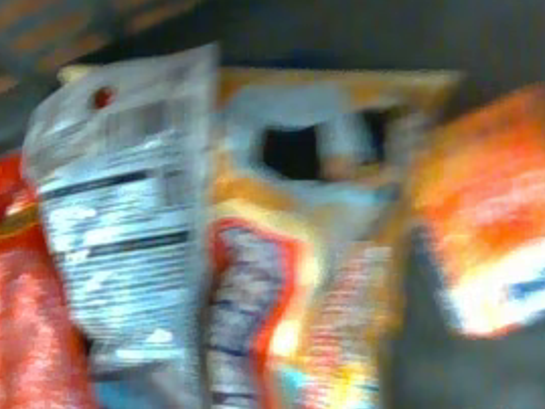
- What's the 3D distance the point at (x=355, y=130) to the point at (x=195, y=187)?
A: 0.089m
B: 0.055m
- B
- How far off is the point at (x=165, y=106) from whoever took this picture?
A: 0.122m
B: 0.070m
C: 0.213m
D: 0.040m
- C
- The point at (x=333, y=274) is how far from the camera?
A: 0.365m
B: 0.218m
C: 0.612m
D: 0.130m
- B
